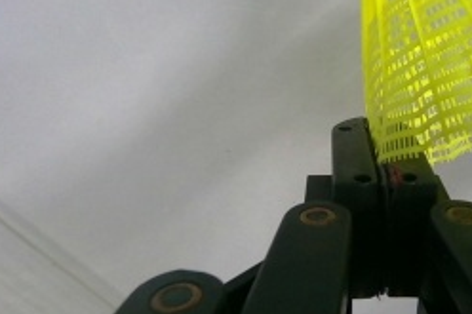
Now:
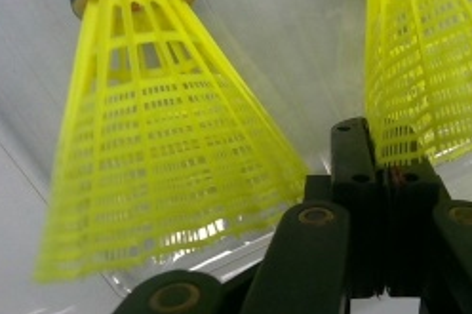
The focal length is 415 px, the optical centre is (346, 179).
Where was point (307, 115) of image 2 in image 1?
out of view
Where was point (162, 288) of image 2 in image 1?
on the gripper
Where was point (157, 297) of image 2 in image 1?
on the gripper
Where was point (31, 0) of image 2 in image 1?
out of view
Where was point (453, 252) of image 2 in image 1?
on the gripper
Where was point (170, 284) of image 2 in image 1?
on the gripper
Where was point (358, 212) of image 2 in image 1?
on the gripper
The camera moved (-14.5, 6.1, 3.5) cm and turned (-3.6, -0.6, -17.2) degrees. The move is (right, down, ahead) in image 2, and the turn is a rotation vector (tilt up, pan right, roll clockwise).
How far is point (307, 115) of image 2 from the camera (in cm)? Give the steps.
Same point in image 1: out of view, so can't triangulate
Depth ≈ 12.9 cm
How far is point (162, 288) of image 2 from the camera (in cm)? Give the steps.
Same point in image 1: it moves with the camera, so can't triangulate
Depth ≈ 6.3 cm
